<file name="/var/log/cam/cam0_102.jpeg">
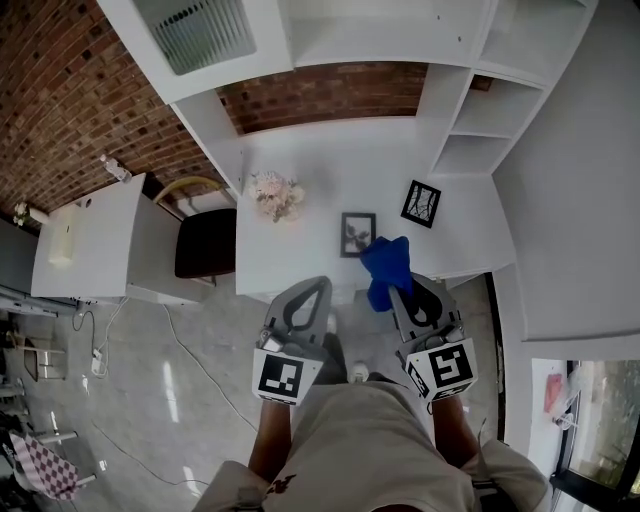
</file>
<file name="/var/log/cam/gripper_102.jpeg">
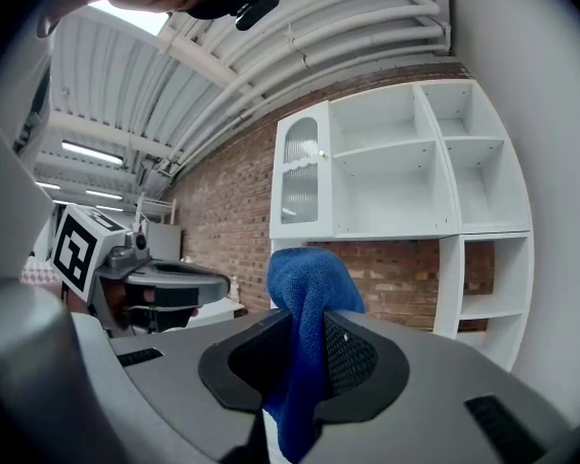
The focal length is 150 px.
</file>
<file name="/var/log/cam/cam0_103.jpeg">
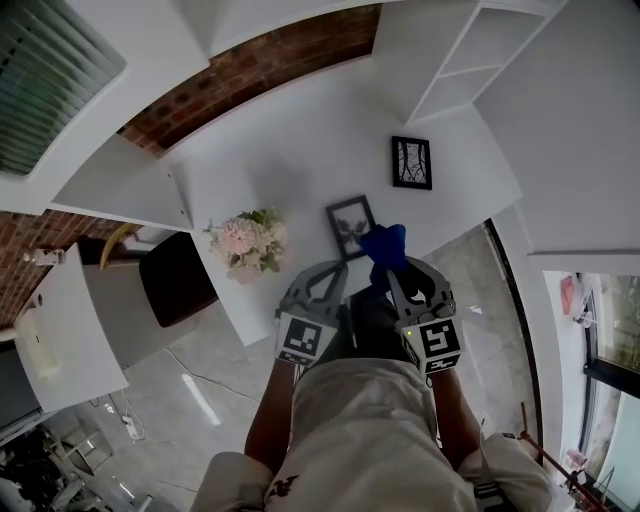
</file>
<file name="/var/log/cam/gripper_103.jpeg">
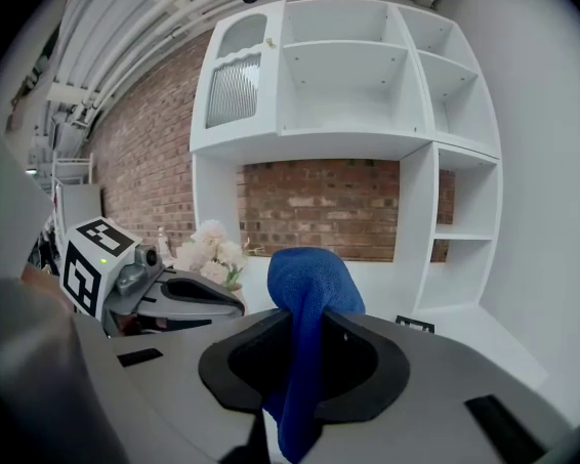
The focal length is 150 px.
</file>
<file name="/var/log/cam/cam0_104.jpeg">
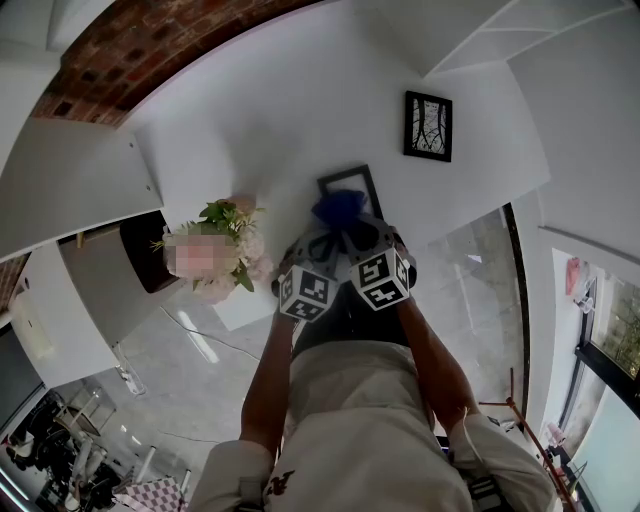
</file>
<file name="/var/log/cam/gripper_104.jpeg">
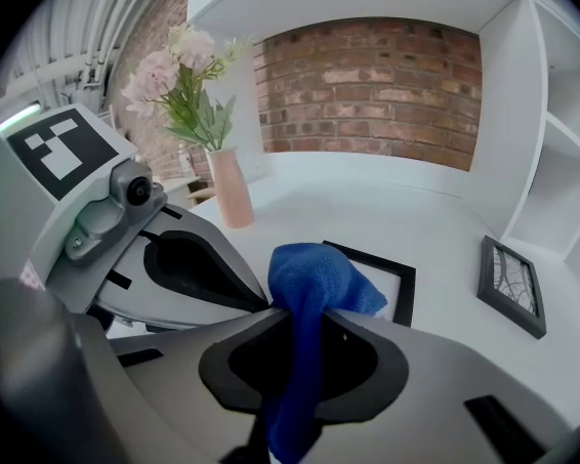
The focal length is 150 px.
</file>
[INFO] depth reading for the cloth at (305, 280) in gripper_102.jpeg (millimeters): 104
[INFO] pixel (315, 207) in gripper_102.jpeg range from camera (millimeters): 575
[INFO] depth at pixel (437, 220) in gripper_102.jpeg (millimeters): 447
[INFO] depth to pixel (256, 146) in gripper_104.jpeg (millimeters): 523
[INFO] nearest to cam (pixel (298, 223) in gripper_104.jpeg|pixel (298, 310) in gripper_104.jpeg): pixel (298, 310) in gripper_104.jpeg
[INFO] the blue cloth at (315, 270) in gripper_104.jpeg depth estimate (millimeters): 108
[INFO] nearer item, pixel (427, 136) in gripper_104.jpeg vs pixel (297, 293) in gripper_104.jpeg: pixel (297, 293) in gripper_104.jpeg
